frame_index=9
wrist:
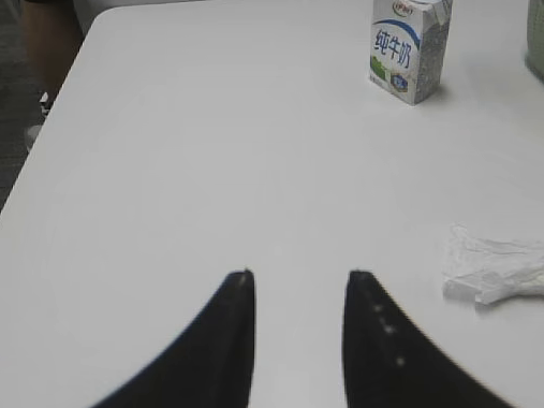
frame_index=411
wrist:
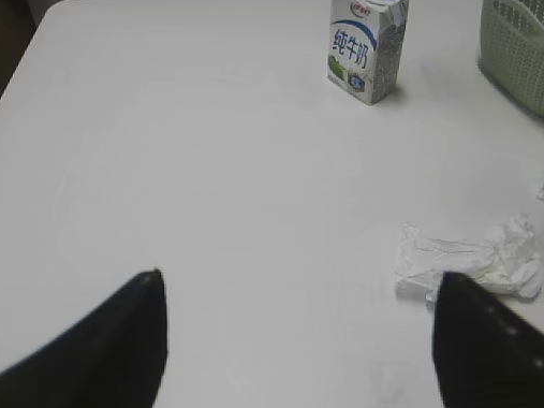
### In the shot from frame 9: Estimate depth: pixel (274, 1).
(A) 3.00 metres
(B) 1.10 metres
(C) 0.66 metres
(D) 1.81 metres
C

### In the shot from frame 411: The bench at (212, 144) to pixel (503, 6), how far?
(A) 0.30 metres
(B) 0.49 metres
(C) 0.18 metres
A

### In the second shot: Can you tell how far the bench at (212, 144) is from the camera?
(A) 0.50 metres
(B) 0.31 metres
A

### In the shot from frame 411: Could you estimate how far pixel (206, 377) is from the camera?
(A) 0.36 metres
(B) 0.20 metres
A

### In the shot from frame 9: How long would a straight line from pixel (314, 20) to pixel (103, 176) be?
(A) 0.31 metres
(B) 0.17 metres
A

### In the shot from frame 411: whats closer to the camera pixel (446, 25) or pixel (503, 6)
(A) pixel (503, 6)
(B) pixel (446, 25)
A

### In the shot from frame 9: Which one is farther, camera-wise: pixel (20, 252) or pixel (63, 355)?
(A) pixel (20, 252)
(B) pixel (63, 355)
A

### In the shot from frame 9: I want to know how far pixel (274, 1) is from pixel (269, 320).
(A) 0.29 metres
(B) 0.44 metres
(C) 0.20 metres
B

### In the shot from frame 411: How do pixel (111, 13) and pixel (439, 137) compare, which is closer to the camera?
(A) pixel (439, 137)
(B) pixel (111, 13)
A

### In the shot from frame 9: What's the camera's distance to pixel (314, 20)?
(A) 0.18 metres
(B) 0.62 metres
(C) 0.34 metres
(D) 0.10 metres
B

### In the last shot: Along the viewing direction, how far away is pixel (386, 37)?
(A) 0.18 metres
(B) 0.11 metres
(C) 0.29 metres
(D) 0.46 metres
D

